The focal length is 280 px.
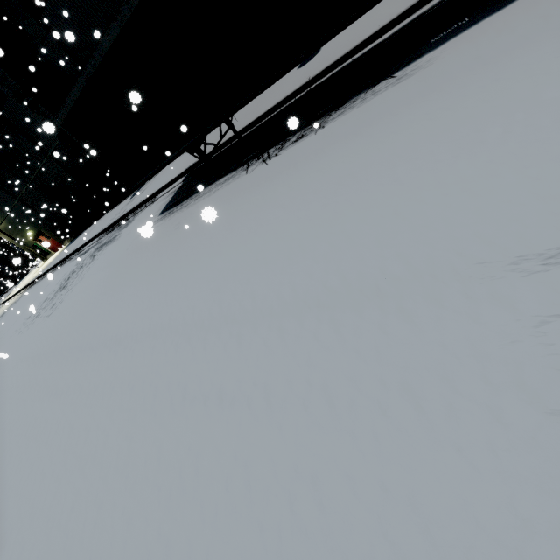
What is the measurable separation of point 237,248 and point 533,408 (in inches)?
164

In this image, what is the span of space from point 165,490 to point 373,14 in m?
13.0

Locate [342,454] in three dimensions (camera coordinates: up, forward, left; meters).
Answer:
(-1.21, 1.94, -0.43)

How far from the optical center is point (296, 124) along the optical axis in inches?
125

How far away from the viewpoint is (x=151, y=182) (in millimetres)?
17047

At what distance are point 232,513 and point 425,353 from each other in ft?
6.22

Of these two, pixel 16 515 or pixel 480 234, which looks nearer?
pixel 480 234

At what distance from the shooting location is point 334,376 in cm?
233

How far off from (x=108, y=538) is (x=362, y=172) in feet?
16.7

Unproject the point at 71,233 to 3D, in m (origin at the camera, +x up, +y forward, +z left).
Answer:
(4.40, 26.34, 19.63)

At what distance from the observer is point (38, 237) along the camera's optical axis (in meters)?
28.4

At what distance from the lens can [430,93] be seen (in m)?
4.30

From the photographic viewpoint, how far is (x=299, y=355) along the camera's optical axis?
268 cm

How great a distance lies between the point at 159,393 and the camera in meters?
3.67

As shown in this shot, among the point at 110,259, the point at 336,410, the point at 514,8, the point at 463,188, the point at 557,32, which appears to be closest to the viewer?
the point at 336,410

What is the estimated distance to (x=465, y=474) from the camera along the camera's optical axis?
59.9 inches

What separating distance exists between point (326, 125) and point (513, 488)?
6414 mm

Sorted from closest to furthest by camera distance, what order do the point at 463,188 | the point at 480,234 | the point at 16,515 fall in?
the point at 480,234, the point at 463,188, the point at 16,515

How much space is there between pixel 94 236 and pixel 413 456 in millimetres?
20722

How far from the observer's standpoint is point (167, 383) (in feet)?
12.1

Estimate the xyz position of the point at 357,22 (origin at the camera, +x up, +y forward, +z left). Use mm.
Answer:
(8995, 9773, -2703)

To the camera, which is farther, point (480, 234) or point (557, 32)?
point (557, 32)

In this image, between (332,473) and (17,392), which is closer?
(332,473)
